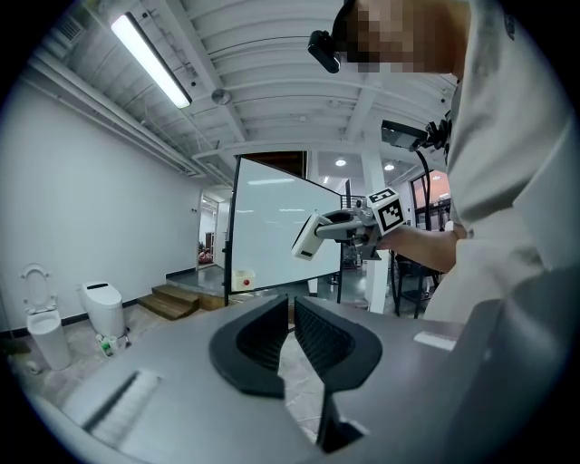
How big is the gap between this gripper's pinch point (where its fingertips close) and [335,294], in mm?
2318

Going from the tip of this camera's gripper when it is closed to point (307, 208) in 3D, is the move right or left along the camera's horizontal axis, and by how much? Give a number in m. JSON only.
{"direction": "right", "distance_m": 0.161}

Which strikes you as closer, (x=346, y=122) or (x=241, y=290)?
(x=241, y=290)

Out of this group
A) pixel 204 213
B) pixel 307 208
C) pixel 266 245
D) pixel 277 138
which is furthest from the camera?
pixel 204 213

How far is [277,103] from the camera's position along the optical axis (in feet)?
4.695

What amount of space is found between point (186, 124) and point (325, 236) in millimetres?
2693

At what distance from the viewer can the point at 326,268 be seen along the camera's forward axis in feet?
4.303

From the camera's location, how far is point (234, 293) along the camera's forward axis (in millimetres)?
751

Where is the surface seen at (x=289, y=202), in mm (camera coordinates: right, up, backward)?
(9, 218, -1059)

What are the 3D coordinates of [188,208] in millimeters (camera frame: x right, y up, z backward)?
(-2377, 507, -2801)

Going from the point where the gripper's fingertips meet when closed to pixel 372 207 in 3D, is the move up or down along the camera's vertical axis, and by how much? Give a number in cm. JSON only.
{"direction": "up", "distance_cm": 9.6}

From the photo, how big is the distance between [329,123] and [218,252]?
405.5 cm

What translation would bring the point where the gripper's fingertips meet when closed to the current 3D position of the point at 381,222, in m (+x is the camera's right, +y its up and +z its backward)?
(0.174, 0.069, -0.126)

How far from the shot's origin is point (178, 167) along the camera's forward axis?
2189 mm

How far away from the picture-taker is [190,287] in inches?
76.90

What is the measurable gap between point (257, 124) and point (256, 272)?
2.135 m

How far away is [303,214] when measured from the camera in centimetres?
114.4

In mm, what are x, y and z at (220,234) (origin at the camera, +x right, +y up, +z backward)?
(-1992, -119, -3783)

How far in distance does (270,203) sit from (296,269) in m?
0.556

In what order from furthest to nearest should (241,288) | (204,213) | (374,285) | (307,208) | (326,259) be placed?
(204,213)
(374,285)
(326,259)
(307,208)
(241,288)

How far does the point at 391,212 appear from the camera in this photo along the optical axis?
228 millimetres

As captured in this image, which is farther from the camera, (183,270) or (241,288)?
(183,270)

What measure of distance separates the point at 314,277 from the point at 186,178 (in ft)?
11.205

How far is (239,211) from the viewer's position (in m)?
0.817

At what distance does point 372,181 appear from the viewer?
1744mm

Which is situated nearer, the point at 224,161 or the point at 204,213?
the point at 224,161

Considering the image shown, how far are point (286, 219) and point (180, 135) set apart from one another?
2.541 meters
